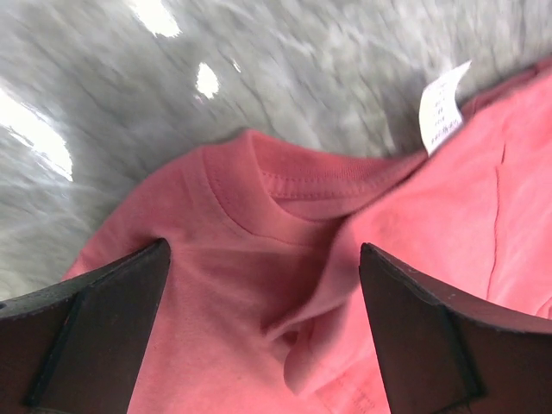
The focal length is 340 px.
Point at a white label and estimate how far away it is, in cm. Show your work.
Pixel: (440, 114)
Opposite edges: (436, 148), (446, 72)
Size in the image = √((446 − 436)² + (148 − 72)²) = 77 px
Actual size ≈ 3.7 cm
Distance from the camera = focal length × actual size ÷ size in the image = 340 × 3.7 ÷ 77 = 16.3 cm
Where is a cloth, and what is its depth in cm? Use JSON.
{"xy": [265, 219], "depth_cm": 15.0}
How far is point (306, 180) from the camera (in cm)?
15.4
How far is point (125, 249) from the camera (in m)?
0.137
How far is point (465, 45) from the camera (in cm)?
16.0
